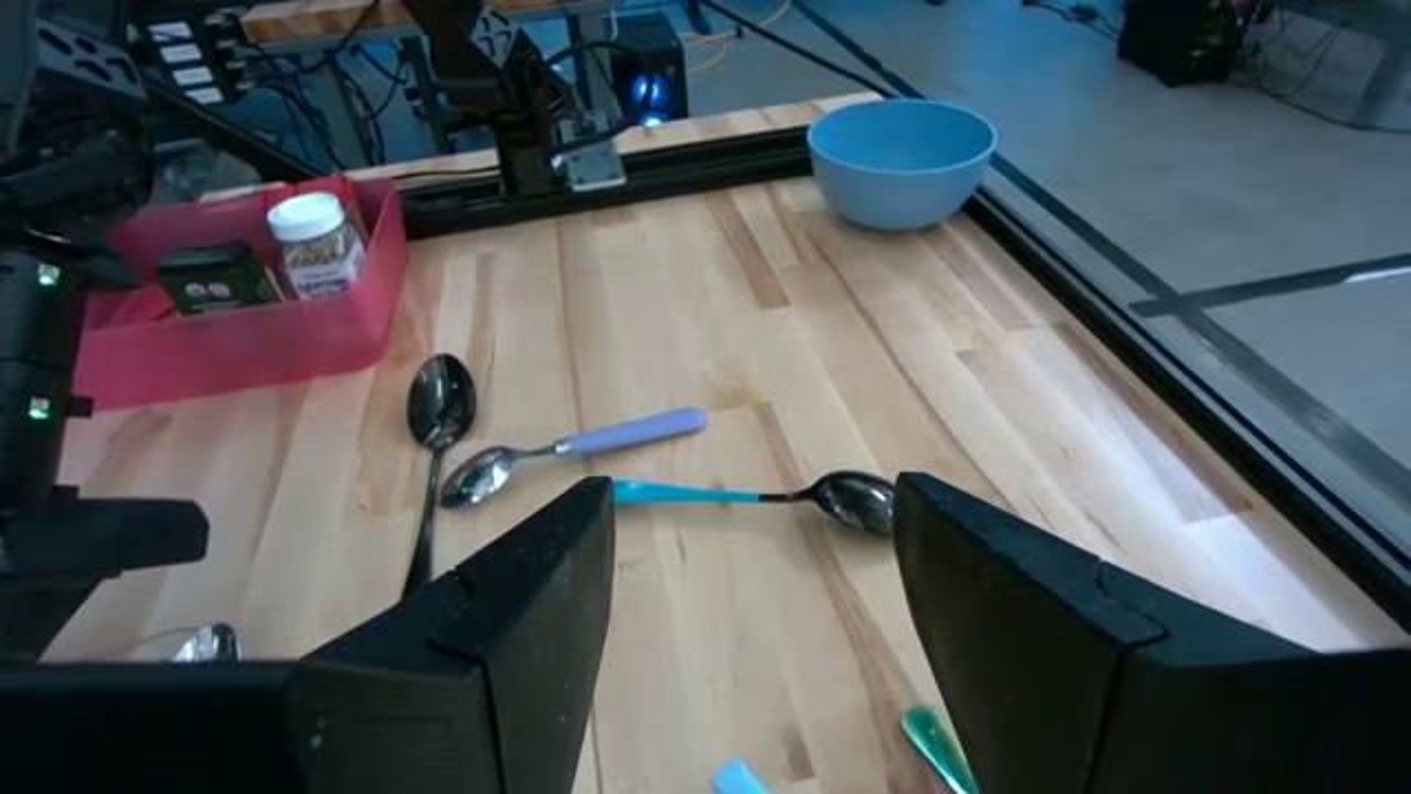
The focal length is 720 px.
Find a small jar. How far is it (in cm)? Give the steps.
Location: (316, 230)
Edges: (304, 195), (337, 293)
Size in pixels = √((337 − 304)² + (293 − 195)²) = 103 px
Actual size ≈ 6.6 cm
Distance from the camera = focal length × actual size ÷ size in pixels = 720 × 6.6 ÷ 103 = 46.1 cm
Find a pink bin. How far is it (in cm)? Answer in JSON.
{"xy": [155, 360], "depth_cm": 47.5}
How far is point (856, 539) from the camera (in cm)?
37.4
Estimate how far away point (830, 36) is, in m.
3.750
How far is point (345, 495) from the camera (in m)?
0.423
